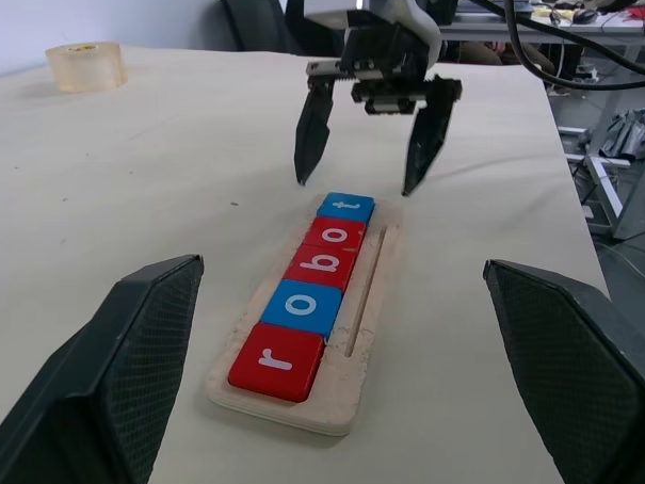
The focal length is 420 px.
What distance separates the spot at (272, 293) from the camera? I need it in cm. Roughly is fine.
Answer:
20 centimetres
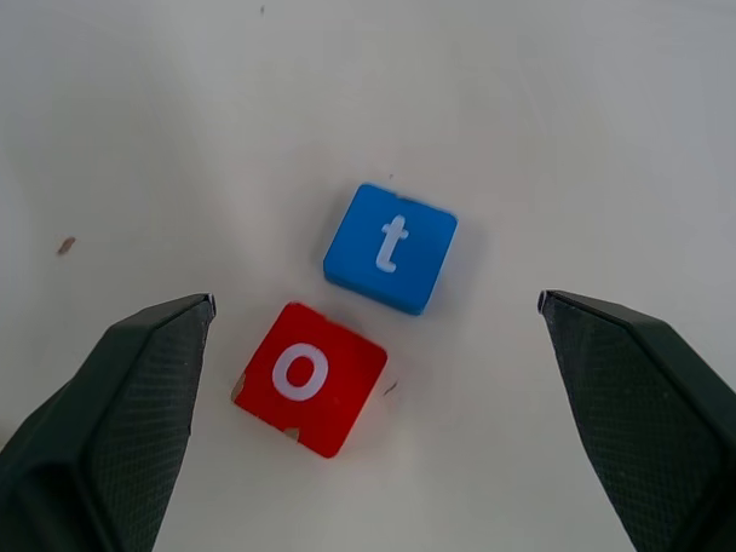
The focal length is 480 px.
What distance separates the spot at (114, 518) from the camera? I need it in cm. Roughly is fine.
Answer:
6 centimetres
